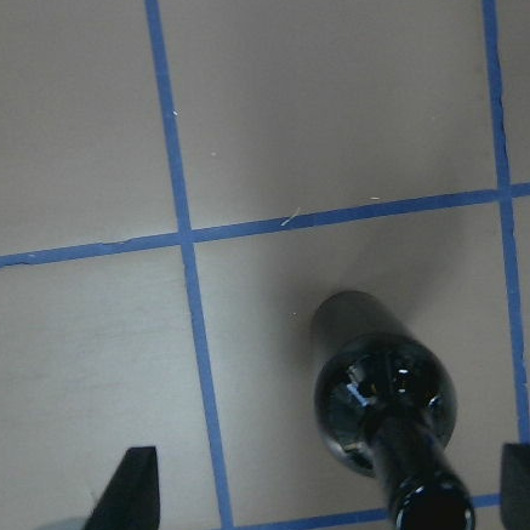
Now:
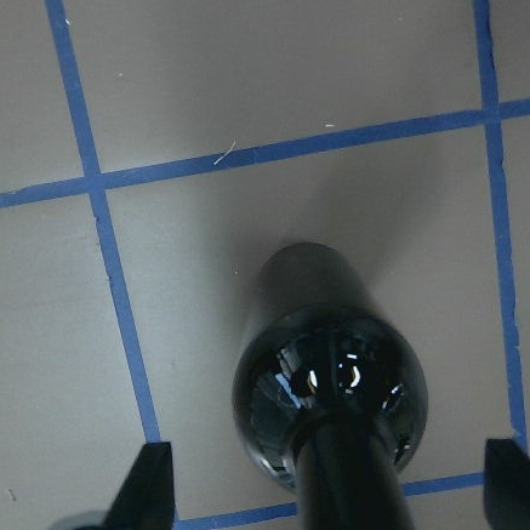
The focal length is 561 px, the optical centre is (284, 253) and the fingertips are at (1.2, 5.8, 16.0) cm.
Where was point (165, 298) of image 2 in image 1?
[235, 333]
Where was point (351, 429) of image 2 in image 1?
[406, 421]
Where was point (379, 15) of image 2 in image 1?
[416, 114]
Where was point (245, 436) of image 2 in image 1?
[324, 430]
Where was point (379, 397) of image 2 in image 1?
[422, 401]
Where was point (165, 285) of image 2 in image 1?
[236, 322]
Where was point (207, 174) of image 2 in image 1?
[276, 233]
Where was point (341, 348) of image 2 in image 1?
[395, 365]
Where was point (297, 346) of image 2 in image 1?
[362, 363]
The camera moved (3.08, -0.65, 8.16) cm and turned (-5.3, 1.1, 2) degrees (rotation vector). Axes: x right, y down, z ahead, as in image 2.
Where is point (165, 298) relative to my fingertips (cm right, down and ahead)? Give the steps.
Match in image 1: (235, 333)
Lens distortion: small
Without the rotation = (235, 333) rotated by (5.3, -1.1, -2) degrees = (227, 283)
Disparity in x = 227 - 165 = 62 px
Pixels from centre = 227 - 284 = -57 px
Depth = (focal length × move right - pixels from centre × move ahead) / disparity = (561 × 3.08 - (-57) × 8.16) / 62 = (1727.88 - (-465.12)) / 62 = 2193 / 62 = 35.4 cm
Right of the camera = (x - centre x) × depth / focal length = (165 - 284) × 35.4 / 561 = -7.5 cm
Down from the camera = (y - centre y) × depth / focal length = (298 - 253) × 35.4 / 561 = 2.8 cm
From the fingertips = (right, down, depth) - fingertips = (-7.5, 2.8, 35.4) - (1.2, 5.8, 16.0) = (-8.7, -3.0, 19.4) cm
Would the fingertips close on that exact spot? no
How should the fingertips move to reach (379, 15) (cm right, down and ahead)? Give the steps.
Match in image 1: (416, 114)
Lens distortion: small
Without the rotation = (416, 114) rotated by (5.3, -1.1, -2) degrees = (402, 54)
Disparity in y = 54 - 15 = 39 px
Pixels from centre = 54 - 253 = -199 px
Depth = (focal length × move down - pixels from centre × move ahead) / disparity = (561 × (-0.65) - (-199) × 8.16) / 39 = (-364.65 - (-1623.84)) / 39 = 1259.19 / 39 = 32.3 cm
Right of the camera = (x - centre x) × depth / focal length = (379 - 284) × 32.3 / 561 = 5.5 cm
Down from the camera = (y - centre y) × depth / focal length = (15 - 253) × 32.3 / 561 = -13.7 cm
From the fingertips = (right, down, depth) - fingertips = (5.5, -13.7, 32.3) - (1.2, 5.8, 16.0) = (4.3, -19.5, 16.3) cm
Would the fingertips close on that exact spot? no
